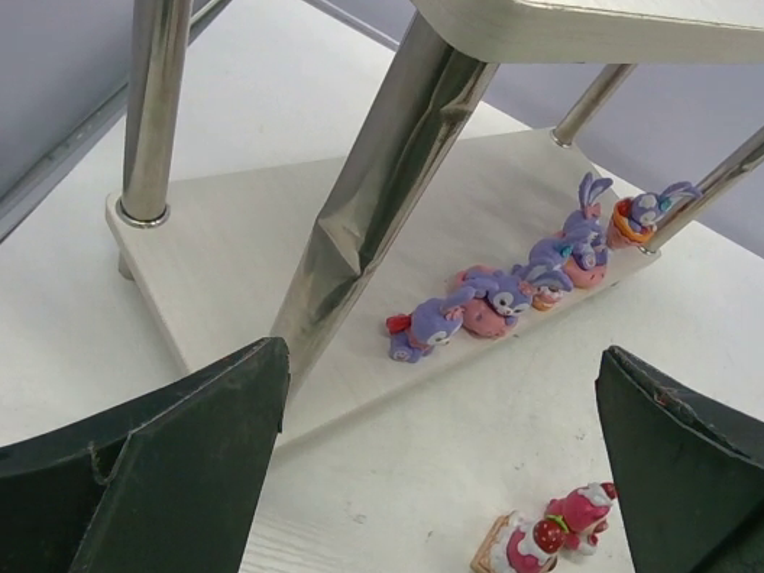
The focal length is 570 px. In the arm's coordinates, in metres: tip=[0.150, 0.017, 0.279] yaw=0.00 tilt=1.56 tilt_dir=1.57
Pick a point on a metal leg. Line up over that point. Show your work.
Metal leg: at (431, 88)
Going straight down, the gripper lands at: (246, 565)
Offset right in the picture ≈ -0.024 m, after correcting for the viewing angle (in raw pixels, the point is right of the landing spot)
Offset up in the picture ≈ 0.048 m
Picture right, in the arm's axes = (cos(yaw), sin(yaw)) = (cos(0.00), sin(0.00)) = (1.000, 0.000)
Picture up, in the arm's axes = (-sin(yaw), cos(yaw)) = (0.000, 1.000)
Move = offset right · picture right + offset up · picture up = -0.024 · (1.000, 0.000) + 0.048 · (0.000, 1.000) = (-0.024, 0.048) m
Target = tip + move = (0.150, 0.017) + (-0.024, 0.048) = (0.126, 0.065) m
Distance to move = √((-0.024)² + 0.048²) = 0.054 m
Lined up to begin with (within 0.02 m)? 0.054 ≥ 0.02, so no
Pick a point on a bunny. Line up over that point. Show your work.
Bunny: at (423, 330)
Going straight down, the gripper lands at: (246, 565)
Offset right in the picture ≈ 0.062 m
Offset up in the picture ≈ 0.128 m
Picture right, in the arm's axes = (cos(yaw), sin(yaw)) = (cos(0.00), sin(0.00)) = (1.000, 0.000)
Picture up, in the arm's axes = (-sin(yaw), cos(yaw)) = (0.000, 1.000)
Move = offset right · picture right + offset up · picture up = 0.062 · (1.000, 0.000) + 0.128 · (0.000, 1.000) = (0.062, 0.128) m
Target = tip + move = (0.150, 0.017) + (0.062, 0.128) = (0.212, 0.145) m
Distance to move = √(0.062² + 0.128²) = 0.142 m
Lined up to begin with (within 0.02 m)? 0.142 ≥ 0.02, so no
